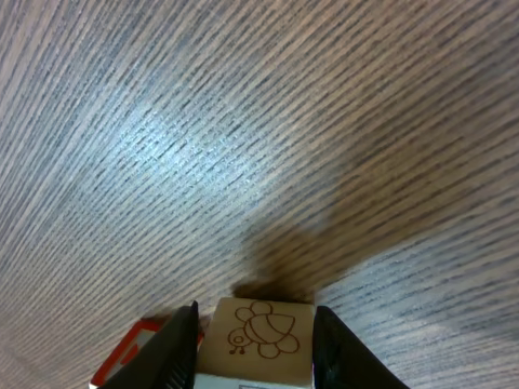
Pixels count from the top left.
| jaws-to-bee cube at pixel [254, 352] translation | Right: 0.0cm, down: 0.6cm, back: 0.5cm |
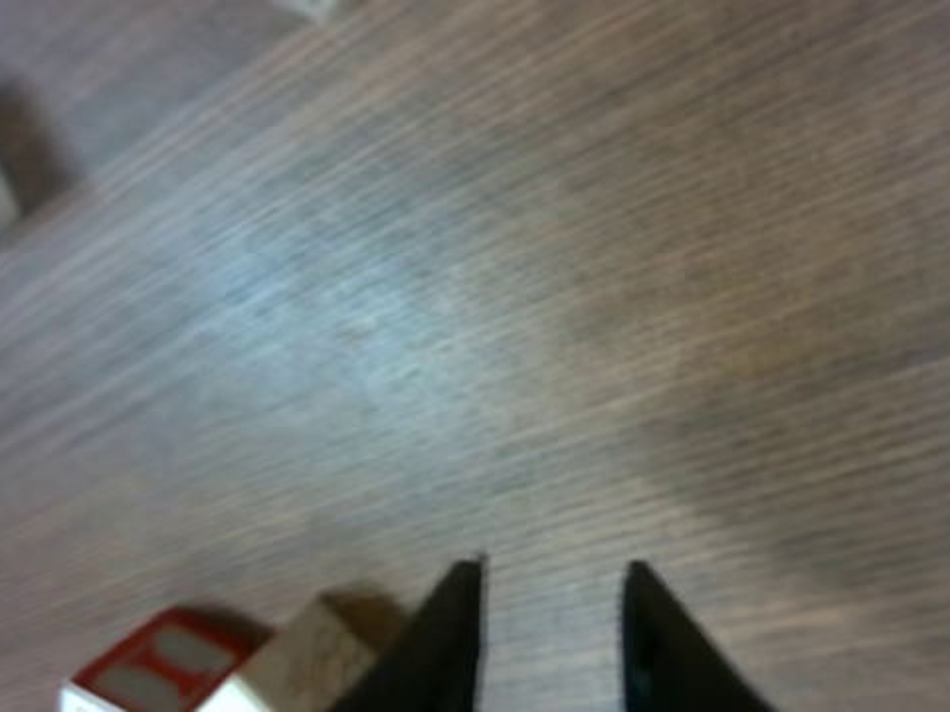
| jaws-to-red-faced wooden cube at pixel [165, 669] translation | Left: 9.6cm, down: 6.5cm, forward: 3.8cm |
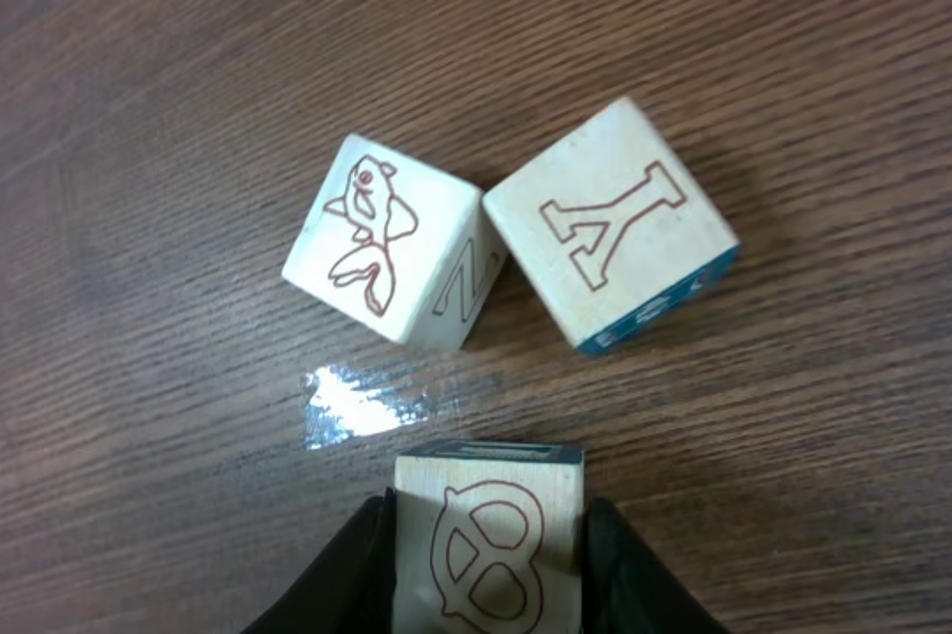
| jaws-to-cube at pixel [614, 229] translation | Right: 2.0cm, up: 4.6cm, forward: 1.6cm |
